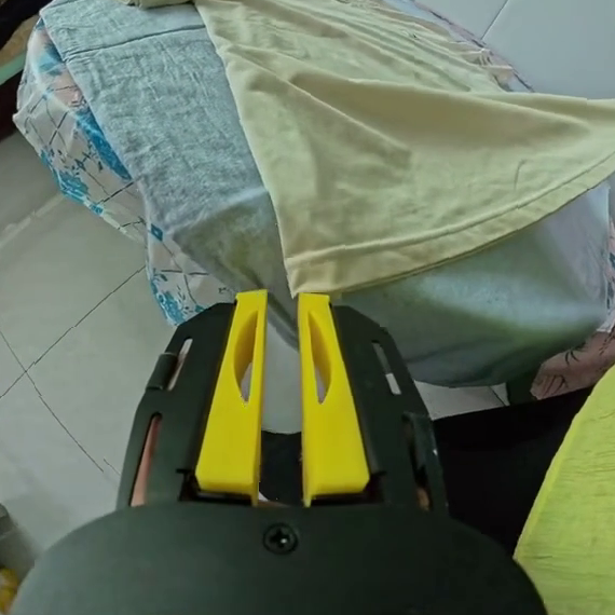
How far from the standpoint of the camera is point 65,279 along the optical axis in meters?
1.067

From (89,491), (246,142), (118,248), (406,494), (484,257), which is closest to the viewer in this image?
(406,494)

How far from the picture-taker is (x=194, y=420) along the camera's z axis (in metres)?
0.071

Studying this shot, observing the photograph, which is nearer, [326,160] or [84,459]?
[326,160]

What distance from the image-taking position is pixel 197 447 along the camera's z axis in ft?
0.215

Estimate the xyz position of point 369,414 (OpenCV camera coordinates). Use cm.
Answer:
(1.7, 2.8, 7.7)

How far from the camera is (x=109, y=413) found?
968 mm

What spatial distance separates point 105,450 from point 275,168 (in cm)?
120.1

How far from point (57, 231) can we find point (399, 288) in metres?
1.573

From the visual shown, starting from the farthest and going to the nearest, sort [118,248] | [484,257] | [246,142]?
[118,248] > [484,257] > [246,142]

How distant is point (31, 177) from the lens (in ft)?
3.721

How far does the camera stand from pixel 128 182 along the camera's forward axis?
25.5 centimetres

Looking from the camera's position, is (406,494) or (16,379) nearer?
(406,494)

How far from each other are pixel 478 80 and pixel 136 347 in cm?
142.0

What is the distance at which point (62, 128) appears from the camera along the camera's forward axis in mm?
222

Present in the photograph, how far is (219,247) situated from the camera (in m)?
0.214

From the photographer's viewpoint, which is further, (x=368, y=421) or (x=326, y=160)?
(x=326, y=160)

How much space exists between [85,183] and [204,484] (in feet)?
1.288

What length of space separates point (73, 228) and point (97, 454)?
40.59 inches

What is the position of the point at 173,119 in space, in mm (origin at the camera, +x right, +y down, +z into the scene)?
(-121, -174, 230)

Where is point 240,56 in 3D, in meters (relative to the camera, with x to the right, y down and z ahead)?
(-0.071, -0.284, 0.268)

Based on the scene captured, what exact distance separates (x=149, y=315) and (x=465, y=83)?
1298mm

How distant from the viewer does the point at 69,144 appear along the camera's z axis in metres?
0.232
